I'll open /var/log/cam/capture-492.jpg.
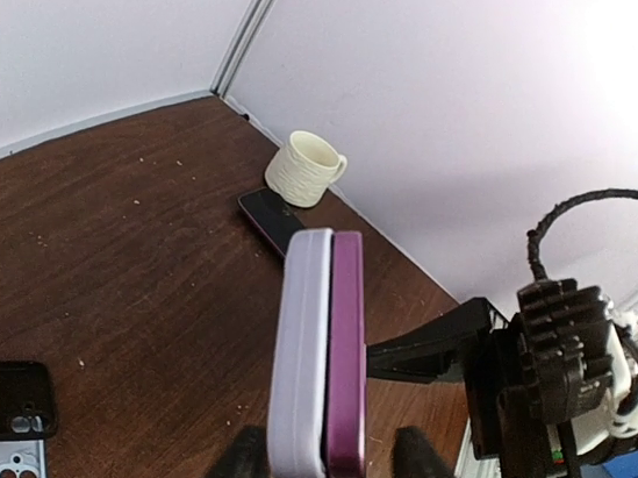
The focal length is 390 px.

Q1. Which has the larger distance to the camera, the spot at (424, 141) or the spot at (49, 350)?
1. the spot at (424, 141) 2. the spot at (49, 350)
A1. 1.

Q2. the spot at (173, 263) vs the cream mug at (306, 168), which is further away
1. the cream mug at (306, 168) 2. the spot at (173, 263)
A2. 1.

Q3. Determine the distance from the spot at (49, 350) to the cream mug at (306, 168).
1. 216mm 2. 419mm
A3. 2.

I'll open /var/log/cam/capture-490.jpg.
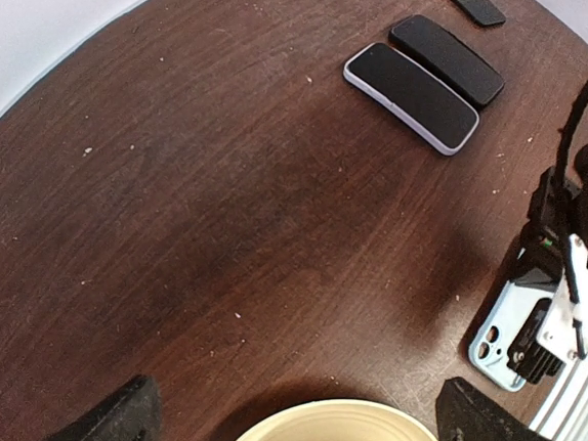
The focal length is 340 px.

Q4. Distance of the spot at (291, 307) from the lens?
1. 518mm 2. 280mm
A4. 2.

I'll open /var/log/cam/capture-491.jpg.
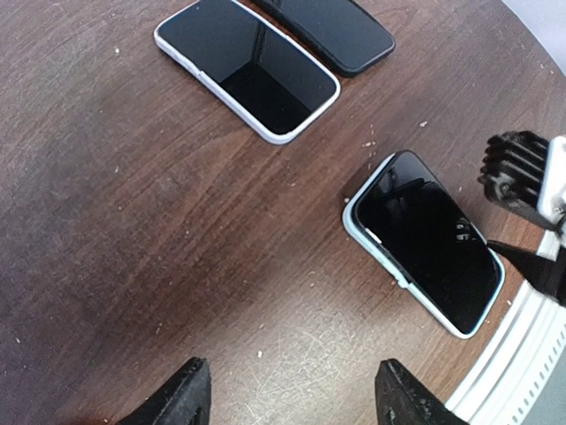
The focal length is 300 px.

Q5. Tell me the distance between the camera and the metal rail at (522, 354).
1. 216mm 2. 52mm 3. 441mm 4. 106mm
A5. 1.

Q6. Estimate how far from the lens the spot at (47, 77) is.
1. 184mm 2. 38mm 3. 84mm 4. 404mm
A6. 1.

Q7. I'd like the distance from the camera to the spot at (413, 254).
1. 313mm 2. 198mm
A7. 2.

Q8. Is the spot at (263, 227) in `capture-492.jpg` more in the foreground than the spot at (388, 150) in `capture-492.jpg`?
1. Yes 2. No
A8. 1.

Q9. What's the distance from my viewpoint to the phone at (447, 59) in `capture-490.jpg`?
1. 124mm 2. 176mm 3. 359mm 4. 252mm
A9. 3.

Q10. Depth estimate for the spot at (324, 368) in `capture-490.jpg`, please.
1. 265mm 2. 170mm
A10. 1.

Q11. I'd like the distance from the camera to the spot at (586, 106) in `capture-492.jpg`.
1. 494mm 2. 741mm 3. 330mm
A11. 1.

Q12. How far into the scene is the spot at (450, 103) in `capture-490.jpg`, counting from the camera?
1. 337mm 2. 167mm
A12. 1.

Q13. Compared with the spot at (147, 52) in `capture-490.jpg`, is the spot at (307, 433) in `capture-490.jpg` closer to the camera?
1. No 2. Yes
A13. 2.

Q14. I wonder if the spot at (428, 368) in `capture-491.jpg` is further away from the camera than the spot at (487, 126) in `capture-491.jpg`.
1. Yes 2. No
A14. 2.

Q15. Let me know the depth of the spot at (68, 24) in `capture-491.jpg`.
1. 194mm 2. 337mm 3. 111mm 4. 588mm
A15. 1.

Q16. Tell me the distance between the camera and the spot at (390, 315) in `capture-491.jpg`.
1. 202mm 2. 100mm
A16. 1.

